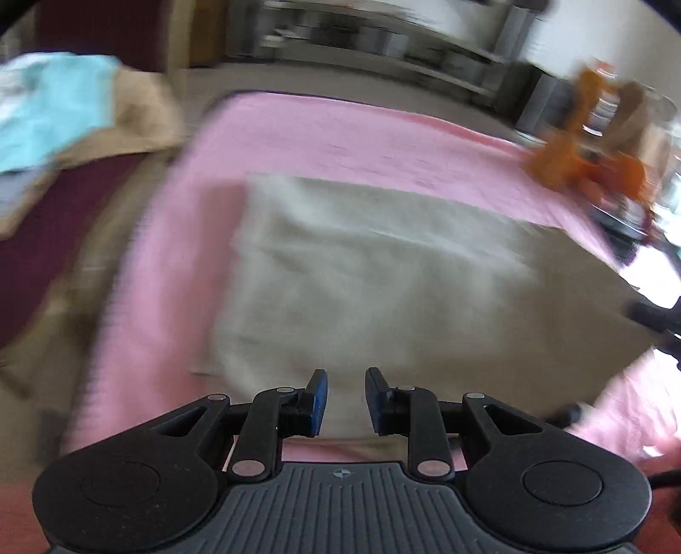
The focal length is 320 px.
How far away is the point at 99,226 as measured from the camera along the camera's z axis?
213 millimetres

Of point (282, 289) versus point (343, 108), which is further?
point (343, 108)

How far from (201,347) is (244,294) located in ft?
0.156

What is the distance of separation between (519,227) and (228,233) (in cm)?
34.0

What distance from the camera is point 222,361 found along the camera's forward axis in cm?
18.6

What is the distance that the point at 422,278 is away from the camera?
0.814 ft

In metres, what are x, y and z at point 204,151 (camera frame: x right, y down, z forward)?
(-0.167, -0.180, 0.327)

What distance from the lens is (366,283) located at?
235 mm

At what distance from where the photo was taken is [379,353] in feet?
0.684

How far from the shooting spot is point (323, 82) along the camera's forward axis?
1573 millimetres

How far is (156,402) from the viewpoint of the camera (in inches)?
6.65

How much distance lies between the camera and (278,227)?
0.250 meters

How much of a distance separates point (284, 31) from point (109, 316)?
7.580ft

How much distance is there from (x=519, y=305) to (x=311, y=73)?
6.741 feet

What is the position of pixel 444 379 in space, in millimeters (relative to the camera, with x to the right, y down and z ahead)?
(72, 56, 211)

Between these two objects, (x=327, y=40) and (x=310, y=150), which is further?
(x=327, y=40)

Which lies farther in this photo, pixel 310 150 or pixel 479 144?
pixel 479 144

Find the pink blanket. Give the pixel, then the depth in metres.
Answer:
(341,132), 0.403 metres
